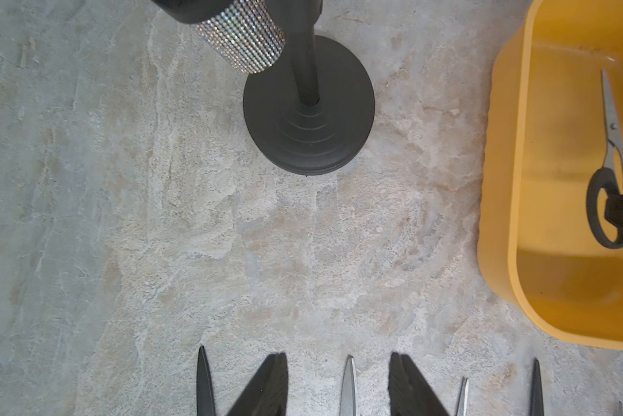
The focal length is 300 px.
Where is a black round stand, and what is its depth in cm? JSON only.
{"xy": [309, 137], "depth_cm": 23.6}
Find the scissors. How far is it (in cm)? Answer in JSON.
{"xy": [604, 179], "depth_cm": 21.9}
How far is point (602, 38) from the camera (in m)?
0.258
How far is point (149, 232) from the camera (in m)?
0.239
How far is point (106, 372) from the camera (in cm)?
22.9
